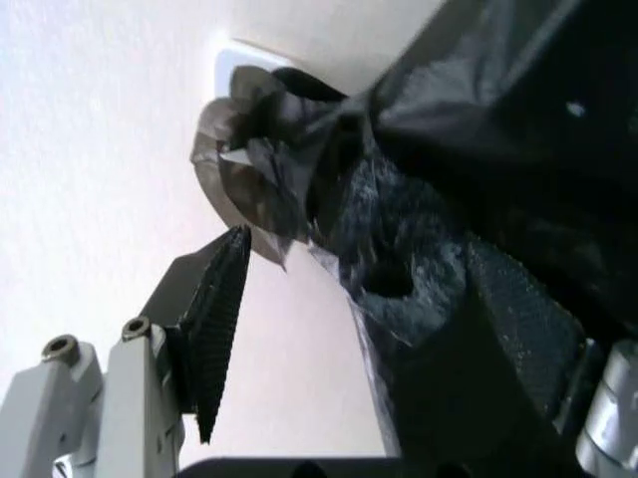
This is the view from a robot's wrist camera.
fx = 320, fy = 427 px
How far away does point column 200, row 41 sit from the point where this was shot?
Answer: about 17.9 cm
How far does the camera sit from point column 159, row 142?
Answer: about 20.7 cm
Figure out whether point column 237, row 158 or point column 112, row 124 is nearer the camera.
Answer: point column 237, row 158
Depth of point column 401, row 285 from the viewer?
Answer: about 13.1 cm
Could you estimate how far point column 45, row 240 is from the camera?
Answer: about 28.3 cm
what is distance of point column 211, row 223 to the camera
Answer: about 22.3 cm
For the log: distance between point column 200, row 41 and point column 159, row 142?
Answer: about 5.9 cm
